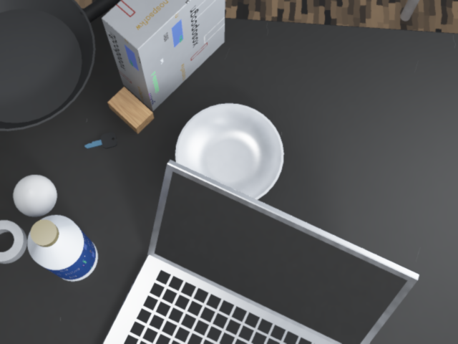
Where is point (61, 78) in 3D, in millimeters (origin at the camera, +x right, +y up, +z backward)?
(-249, 139, -1043)

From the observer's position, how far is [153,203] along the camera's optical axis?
0.995 meters

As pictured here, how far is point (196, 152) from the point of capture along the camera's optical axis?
100.9cm

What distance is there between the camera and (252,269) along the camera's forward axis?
89.2 centimetres

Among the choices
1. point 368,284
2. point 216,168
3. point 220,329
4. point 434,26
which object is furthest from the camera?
point 434,26

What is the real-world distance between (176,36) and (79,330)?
0.411 metres

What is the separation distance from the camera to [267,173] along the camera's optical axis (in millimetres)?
994

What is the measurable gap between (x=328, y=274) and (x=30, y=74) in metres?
0.534

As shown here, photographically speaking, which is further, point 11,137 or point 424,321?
point 11,137

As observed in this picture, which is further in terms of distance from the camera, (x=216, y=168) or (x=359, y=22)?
(x=359, y=22)

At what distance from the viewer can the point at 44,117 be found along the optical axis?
39.76 inches

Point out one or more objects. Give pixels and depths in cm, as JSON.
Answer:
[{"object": "block", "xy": [131, 110], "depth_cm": 101.0}, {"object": "ball", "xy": [35, 196], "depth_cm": 93.8}]

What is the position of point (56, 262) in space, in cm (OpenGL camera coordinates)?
(-20.7, -10.8, -83.9)

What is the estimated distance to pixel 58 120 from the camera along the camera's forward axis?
102.8cm

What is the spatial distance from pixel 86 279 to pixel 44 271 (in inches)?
2.37

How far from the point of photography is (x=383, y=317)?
855mm

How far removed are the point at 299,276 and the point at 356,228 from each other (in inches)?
6.45

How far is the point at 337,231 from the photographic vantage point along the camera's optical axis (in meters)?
0.987
